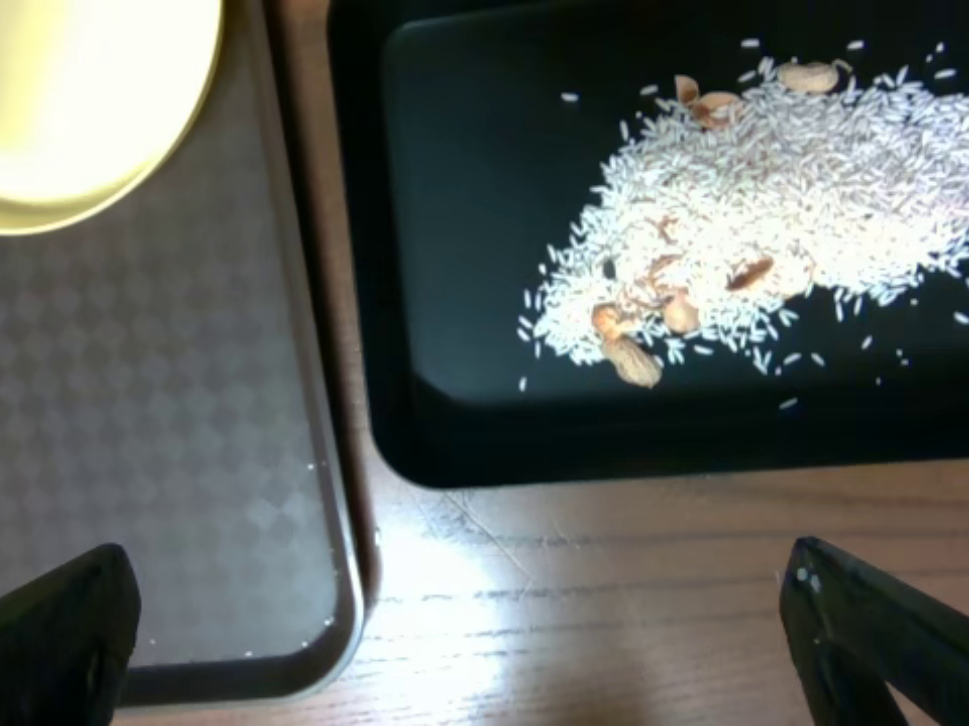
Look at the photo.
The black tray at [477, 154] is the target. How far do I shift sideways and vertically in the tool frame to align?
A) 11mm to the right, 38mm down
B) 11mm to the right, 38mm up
B) 11mm to the right, 38mm up
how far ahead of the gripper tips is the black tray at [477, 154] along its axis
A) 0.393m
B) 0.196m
B) 0.196m
